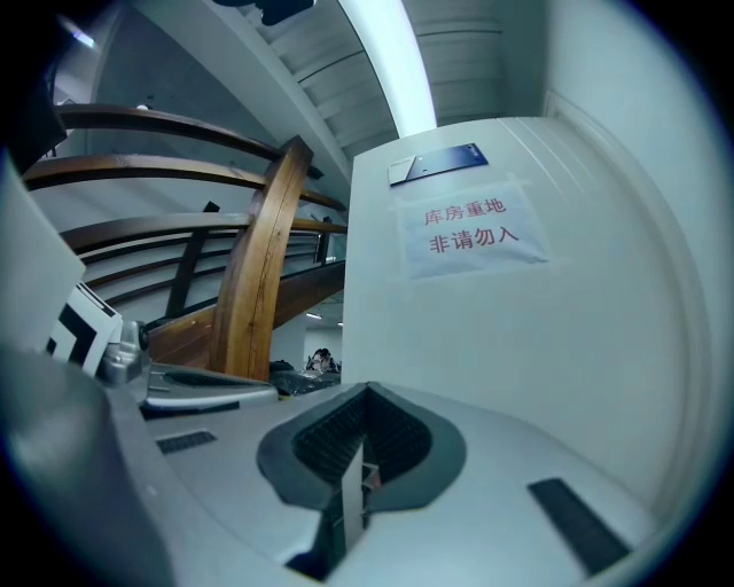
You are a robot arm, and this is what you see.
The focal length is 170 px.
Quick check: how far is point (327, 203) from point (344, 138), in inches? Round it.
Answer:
I'd say 18 inches.
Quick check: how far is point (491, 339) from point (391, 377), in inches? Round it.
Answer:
I'd say 8 inches.
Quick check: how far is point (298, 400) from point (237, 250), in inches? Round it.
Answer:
I'd say 25 inches.
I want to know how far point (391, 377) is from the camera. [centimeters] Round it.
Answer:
It's about 31 centimeters away.
